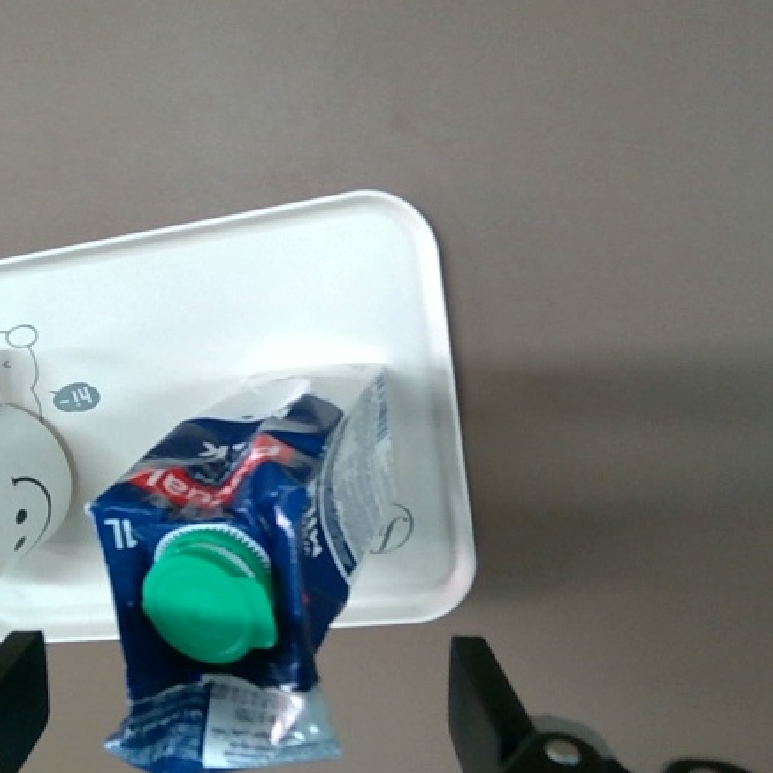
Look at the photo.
<question>Euclidean distance, fingertips → the green cap in mm?</question>
<answer>19mm</answer>
<question>need to line up on the tray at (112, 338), how much each way
Report lengths in mm.</question>
<answer>87mm left, then 71mm up</answer>
<question>The tray — depth in mm?</question>
<answer>364mm</answer>
